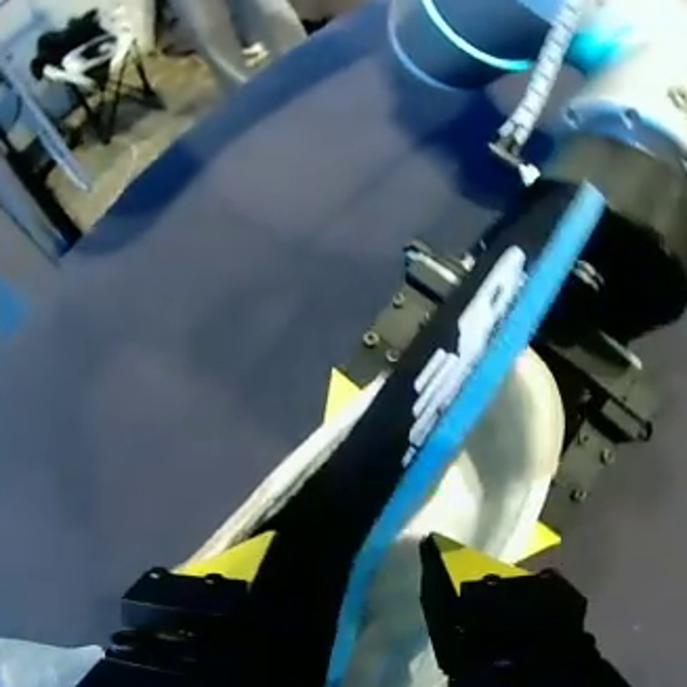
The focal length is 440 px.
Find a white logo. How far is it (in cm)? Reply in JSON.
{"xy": [448, 370], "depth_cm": 11.3}
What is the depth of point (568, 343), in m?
0.159
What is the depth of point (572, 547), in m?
0.196
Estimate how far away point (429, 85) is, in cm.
35.5
